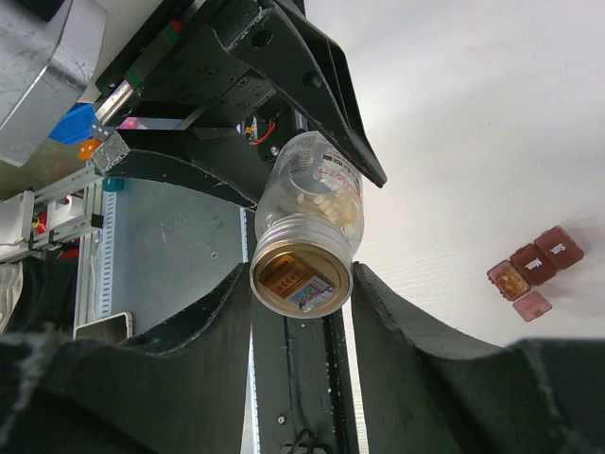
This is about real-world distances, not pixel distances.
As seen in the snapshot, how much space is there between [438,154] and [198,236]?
416mm

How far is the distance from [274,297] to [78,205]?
2.880 ft

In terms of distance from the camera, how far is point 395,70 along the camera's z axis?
530 mm

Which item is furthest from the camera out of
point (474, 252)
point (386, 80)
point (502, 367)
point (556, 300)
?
point (386, 80)

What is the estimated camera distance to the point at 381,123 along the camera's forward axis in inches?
20.62

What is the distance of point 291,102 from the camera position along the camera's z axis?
155 millimetres

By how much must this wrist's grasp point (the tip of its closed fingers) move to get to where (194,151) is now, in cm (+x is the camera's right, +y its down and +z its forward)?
(-5.1, -5.3, 2.3)

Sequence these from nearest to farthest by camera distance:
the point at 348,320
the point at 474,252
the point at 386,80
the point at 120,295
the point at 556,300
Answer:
the point at 556,300 → the point at 474,252 → the point at 348,320 → the point at 386,80 → the point at 120,295

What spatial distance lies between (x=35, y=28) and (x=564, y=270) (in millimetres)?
457

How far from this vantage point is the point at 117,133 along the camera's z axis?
14.3cm

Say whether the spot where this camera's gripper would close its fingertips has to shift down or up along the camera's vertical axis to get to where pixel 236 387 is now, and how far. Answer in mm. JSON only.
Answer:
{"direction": "down", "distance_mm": 21}

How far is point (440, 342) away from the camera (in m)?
0.072

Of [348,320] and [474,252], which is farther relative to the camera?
[348,320]

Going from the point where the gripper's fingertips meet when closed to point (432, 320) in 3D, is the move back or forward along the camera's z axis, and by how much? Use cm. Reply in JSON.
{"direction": "back", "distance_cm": 5.9}

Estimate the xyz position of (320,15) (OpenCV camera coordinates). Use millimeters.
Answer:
(24, -361, 619)

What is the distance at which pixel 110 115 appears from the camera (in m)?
0.148

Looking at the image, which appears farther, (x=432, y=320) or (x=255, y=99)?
(x=255, y=99)

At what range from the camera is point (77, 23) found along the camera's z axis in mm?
86

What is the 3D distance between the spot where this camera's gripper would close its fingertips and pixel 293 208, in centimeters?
2.6

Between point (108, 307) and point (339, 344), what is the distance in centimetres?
50.2

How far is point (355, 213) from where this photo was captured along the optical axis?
164 millimetres

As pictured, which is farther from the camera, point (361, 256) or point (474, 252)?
point (361, 256)

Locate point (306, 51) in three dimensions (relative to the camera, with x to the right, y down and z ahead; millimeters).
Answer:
(0, -66, 137)

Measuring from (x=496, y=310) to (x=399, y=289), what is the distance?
112 mm

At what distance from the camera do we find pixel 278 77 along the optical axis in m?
0.139

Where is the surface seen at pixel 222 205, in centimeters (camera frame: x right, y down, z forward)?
(-14.4, -4.1, 63.5)

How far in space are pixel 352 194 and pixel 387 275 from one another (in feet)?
1.088
